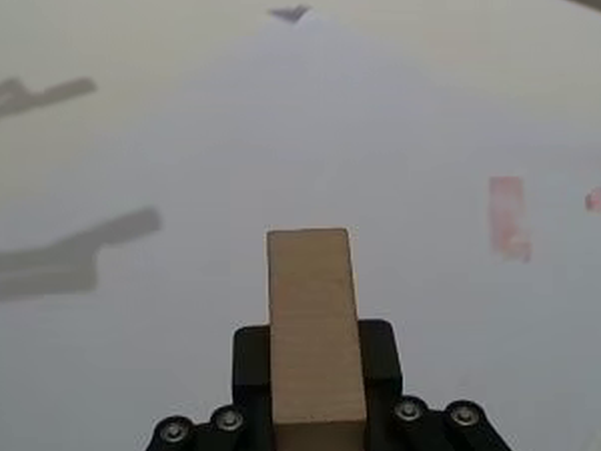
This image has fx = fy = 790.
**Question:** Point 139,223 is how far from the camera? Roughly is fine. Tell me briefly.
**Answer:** Point 139,223 has a depth from the camera of 28cm.

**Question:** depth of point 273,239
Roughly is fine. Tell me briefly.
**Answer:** From where the picture was taken, point 273,239 is about 18cm away.

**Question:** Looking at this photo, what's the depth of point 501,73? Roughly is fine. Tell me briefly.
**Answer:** In this image, the depth of point 501,73 is roughly 34cm.

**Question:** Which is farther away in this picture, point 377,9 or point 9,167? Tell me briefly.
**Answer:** Of the pair point 377,9 and point 9,167, the one farther out is point 377,9.

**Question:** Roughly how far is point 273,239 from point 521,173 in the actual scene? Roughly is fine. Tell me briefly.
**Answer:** Straight-line distance, point 273,239 to point 521,173: 15cm.

